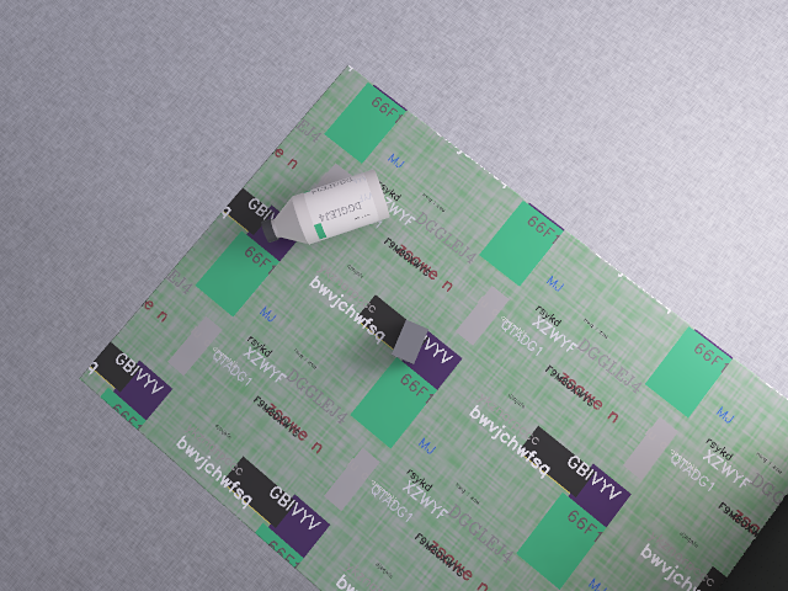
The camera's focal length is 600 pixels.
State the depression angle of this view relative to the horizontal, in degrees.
83 degrees.
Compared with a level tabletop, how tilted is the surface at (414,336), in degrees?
0 degrees.
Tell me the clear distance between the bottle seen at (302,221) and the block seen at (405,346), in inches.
5.5 inches.
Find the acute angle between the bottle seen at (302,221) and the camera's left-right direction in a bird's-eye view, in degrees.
19 degrees.
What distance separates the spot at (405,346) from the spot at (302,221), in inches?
8.4 inches.
